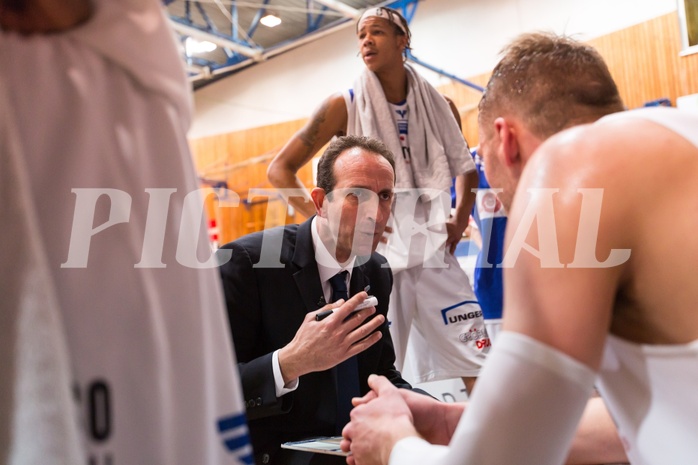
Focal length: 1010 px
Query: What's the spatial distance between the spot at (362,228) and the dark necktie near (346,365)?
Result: 48 centimeters
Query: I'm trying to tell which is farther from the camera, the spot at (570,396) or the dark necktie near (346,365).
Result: the dark necktie near (346,365)
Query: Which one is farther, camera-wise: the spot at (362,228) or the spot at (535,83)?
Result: the spot at (362,228)
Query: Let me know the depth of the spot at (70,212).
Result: 166 centimeters
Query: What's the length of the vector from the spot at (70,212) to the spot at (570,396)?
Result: 93 centimeters
